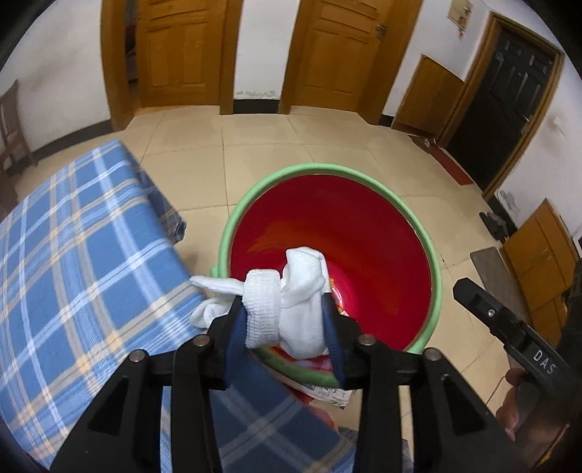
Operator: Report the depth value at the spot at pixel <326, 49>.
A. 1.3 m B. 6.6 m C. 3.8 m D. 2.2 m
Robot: A
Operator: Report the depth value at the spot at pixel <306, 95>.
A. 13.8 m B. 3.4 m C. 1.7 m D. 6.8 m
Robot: C
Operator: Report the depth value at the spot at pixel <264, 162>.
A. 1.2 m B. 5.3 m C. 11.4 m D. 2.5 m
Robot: A
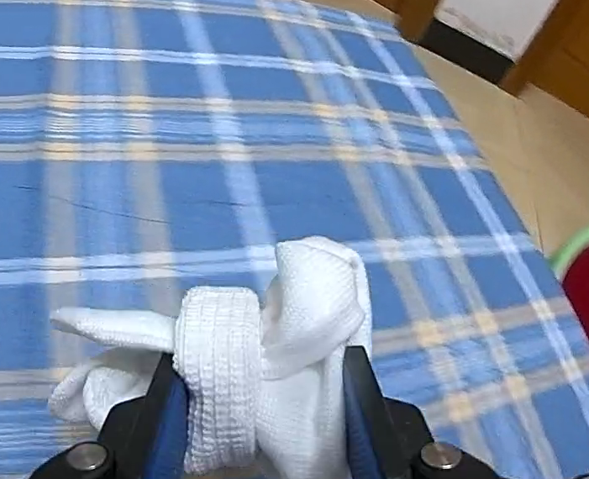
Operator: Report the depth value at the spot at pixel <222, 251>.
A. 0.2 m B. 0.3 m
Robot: A
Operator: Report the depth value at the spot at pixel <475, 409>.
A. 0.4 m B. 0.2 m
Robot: B
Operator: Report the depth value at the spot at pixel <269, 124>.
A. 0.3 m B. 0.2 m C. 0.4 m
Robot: A
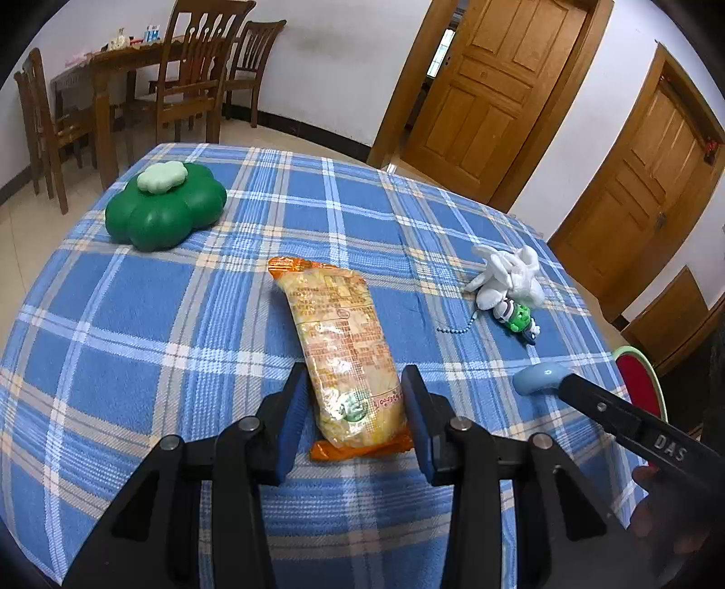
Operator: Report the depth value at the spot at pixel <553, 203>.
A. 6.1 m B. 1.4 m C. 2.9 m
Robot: B
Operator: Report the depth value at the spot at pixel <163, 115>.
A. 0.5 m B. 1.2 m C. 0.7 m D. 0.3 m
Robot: C
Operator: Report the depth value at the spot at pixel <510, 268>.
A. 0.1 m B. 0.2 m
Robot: B
